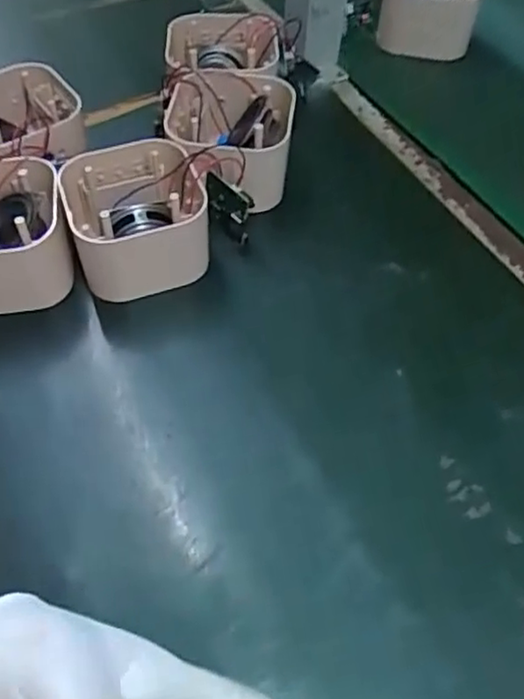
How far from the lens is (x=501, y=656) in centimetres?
32.7

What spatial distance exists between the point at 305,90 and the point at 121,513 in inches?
15.64

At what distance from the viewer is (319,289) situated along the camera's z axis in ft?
1.485

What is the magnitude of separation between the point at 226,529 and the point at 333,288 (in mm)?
180

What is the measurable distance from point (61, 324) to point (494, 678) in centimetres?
31.6

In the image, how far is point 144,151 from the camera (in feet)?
1.485

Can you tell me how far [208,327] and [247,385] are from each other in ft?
0.182

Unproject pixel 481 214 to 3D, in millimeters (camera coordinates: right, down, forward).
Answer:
(164, -102, 508)

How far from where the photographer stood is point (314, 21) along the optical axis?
0.556 m

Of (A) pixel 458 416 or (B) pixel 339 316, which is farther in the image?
(B) pixel 339 316

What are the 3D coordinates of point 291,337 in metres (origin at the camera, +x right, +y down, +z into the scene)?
(0.019, -0.008, 0.430)

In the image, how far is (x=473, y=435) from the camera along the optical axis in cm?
39.2

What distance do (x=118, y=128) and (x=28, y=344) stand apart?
0.746ft

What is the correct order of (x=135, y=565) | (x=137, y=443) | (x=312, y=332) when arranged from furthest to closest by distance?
(x=312, y=332), (x=137, y=443), (x=135, y=565)

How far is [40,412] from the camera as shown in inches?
15.60

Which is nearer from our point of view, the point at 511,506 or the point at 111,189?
the point at 511,506

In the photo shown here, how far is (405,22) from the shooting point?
2.028 ft

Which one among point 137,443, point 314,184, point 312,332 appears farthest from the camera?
point 314,184

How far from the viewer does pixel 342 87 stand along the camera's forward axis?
589 millimetres

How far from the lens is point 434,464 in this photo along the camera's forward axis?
1.249ft

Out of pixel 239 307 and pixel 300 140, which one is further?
pixel 300 140

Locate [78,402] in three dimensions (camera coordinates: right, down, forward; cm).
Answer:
(-11.3, 3.2, 40.3)

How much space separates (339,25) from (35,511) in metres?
0.473
